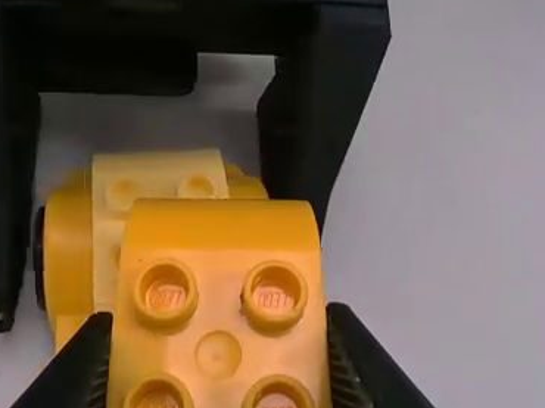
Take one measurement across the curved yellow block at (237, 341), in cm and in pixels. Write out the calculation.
True size ≈ 3.0 cm
Edges: (112, 341), (326, 341)
Size in pixels = 326 - 112 = 214 px
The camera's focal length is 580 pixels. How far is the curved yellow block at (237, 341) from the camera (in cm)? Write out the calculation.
Depth = focal length × true size / size in pixels = 580 × 3.0 / 214 = 8.1 cm
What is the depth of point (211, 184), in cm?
13.6
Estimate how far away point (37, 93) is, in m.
0.175
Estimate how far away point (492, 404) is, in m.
0.151
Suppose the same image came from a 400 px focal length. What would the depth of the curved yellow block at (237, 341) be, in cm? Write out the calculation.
Depth = focal length × true size / size in pixels = 400 × 3.0 / 214 = 5.6 cm
